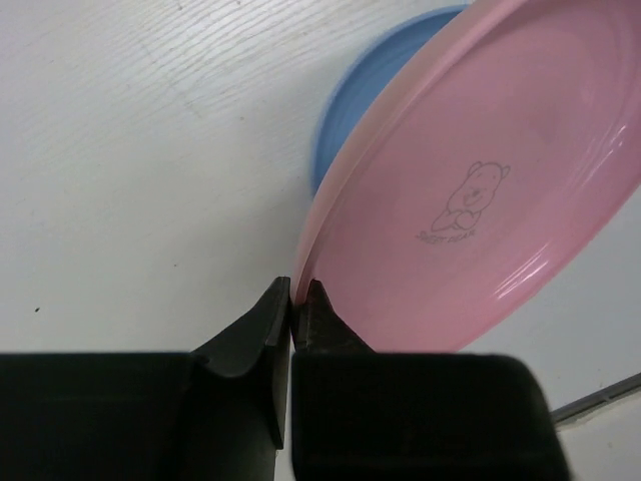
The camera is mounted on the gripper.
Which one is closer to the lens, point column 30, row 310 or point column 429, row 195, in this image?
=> Point column 429, row 195 is closer to the camera.
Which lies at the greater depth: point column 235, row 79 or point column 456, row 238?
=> point column 235, row 79
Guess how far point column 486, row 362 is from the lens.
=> Somewhere near 0.03 meters.
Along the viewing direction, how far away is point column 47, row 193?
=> The depth is 0.26 meters.
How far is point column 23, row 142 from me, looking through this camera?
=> Somewhere near 0.25 meters.
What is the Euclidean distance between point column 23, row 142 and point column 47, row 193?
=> That's roughly 0.03 meters.
